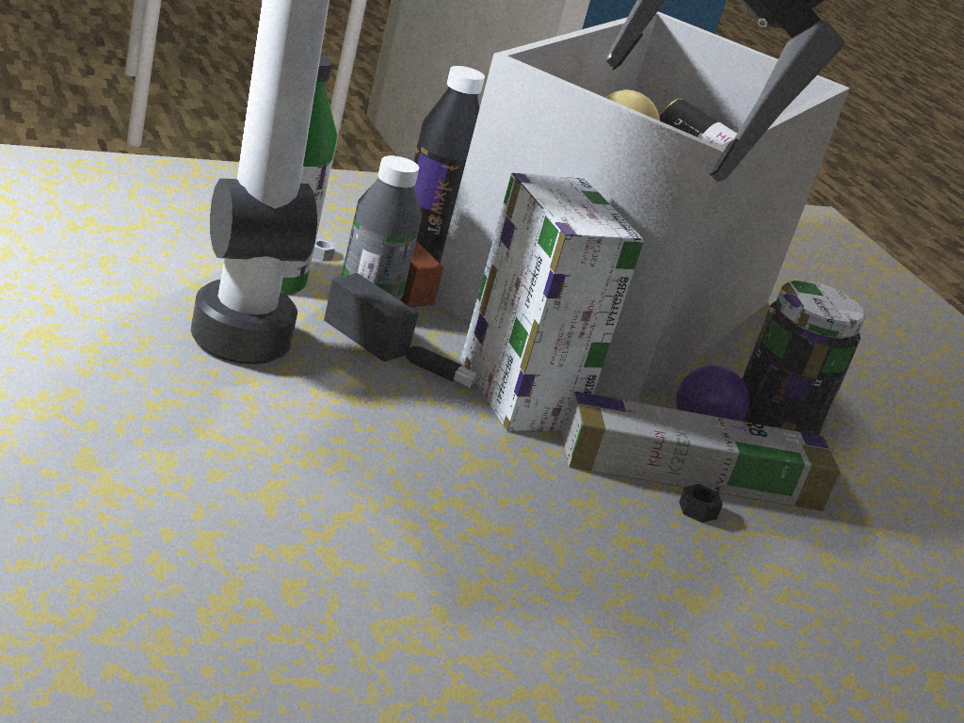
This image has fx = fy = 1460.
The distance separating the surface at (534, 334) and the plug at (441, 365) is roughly 10.5cm.
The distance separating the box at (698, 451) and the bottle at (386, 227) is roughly 29.7cm.
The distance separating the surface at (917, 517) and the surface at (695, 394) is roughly 19.4cm.
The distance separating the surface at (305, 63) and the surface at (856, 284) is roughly 72.5cm.
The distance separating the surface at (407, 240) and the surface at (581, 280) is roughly 18.2cm.
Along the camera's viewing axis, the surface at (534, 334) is 103.6cm out.
